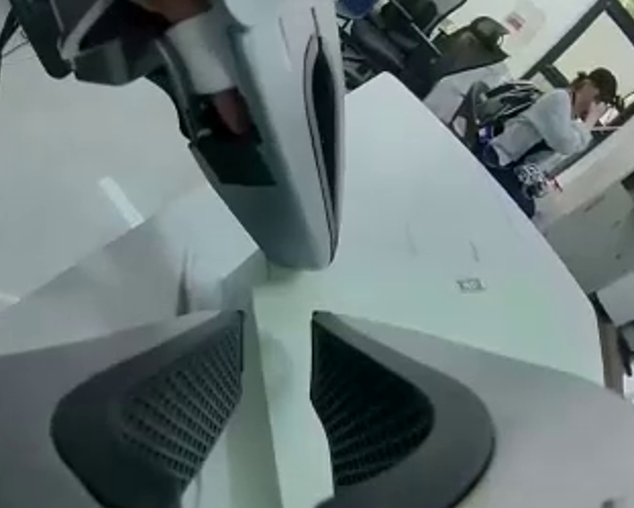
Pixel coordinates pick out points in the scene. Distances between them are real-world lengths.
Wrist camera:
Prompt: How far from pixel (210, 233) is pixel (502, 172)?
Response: Roughly 1.71m.

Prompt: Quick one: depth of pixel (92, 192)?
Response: Roughly 0.67m.

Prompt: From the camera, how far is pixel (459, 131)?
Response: Roughly 1.68m.

